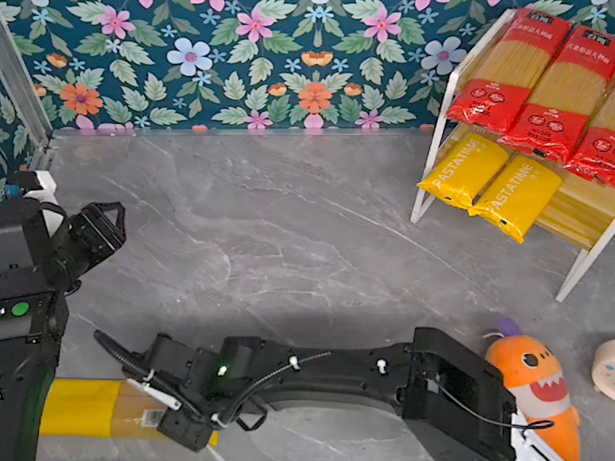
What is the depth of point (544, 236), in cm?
88.6
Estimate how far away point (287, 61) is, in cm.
113.4
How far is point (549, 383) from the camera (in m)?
0.800
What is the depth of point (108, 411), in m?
0.830
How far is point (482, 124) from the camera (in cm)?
76.4
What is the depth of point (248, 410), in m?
0.616
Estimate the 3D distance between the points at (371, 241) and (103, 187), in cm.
54.9
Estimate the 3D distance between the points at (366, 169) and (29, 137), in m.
0.738
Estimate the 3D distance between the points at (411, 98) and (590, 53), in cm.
41.3
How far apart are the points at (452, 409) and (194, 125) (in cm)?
89.2
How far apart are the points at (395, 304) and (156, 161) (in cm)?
56.9
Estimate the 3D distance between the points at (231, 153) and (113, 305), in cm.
40.3
